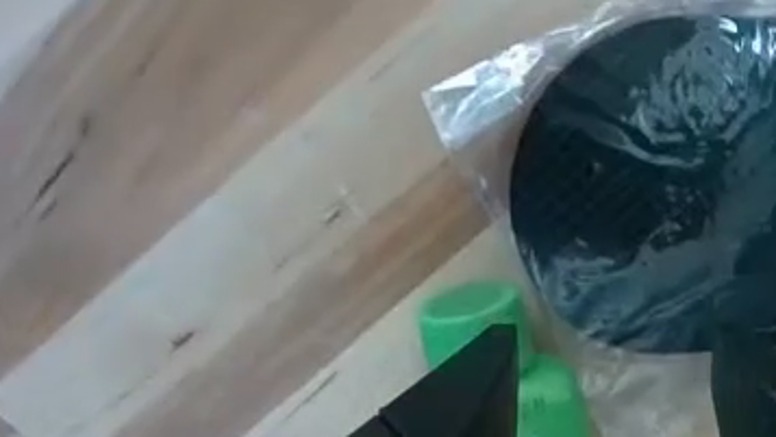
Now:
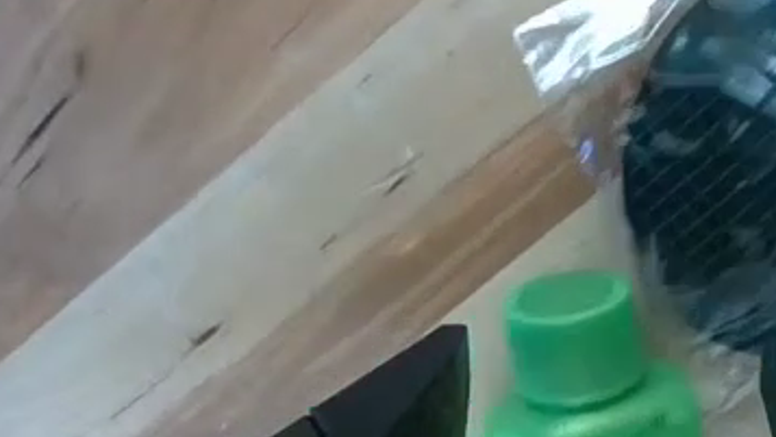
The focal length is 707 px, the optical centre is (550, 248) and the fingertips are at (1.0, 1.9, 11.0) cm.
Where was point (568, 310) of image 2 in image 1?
[465, 312]
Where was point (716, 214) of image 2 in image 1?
[587, 235]
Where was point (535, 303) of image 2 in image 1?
[441, 307]
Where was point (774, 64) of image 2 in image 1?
[628, 116]
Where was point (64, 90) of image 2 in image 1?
[71, 147]
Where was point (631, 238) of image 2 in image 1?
[521, 255]
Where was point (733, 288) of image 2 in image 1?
[605, 294]
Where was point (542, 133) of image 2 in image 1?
[448, 174]
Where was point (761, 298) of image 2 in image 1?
[630, 303]
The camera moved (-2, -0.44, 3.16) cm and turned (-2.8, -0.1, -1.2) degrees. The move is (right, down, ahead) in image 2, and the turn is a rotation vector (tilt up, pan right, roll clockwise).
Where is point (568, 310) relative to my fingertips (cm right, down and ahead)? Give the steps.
In image 1: (465, 312)
Lens distortion: small
With the camera's turn undone = (465, 312) rotated by (2.8, 0.1, 1.2) degrees = (466, 276)
Parallax in x = 466 − 568 = -102 px
Pixels from centre = 466 − 550 = -84 px
Depth = (focal length × move right − pixels from centre × move ahead) ÷ parallax = (707 × (-2) − (-84) × 3.16) ÷ (-102) = (-1414 − (-265.44)) ÷ (-102) = -1148.56 ÷ (-102) = 11.3 cm
Right of the camera = (x − centre x) × depth ÷ focal length = (568 − 550) × 11.3 ÷ 707 = 0.3 cm
Down from the camera = (y − centre y) × depth ÷ focal length = (310 − 248) × 11.3 ÷ 707 = 1.0 cm
Offset = (right, down, depth) − fingertips = (0.3, 1.0, 11.3) − (1.0, 1.9, 11.0) = (-0.7, -0.9, 0.3) cm
Would the fingertips close on that exact spot? maybe
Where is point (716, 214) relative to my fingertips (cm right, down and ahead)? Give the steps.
In image 1: (587, 235)
Lens distortion: small
With the camera's turn undone = (587, 235) rotated by (2.8, 0.1, 1.2) degrees = (589, 201)
Parallax in x = 589 − 716 = -127 px
Pixels from centre = 589 − 550 = 39 px
Depth = (focal length × move right − pixels from centre × move ahead) ÷ parallax = (707 × (-2) − 39 × 3.16) ÷ (-127) = (-1414 − 123.24) ÷ (-127) = -1537.24 ÷ (-127) = 12.1 cm
Right of the camera = (x − centre x) × depth ÷ focal length = (716 − 550) × 12.1 ÷ 707 = 2.8 cm
Down from the camera = (y − centre y) × depth ÷ focal length = (214 − 248) × 12.1 ÷ 707 = -0.6 cm
Offset = (right, down, depth) − fingertips = (2.8, -0.6, 12.1) − (1.0, 1.9, 11.0) = (1.8, -2.5, 1.1) cm
Would the fingertips close on that exact spot? no
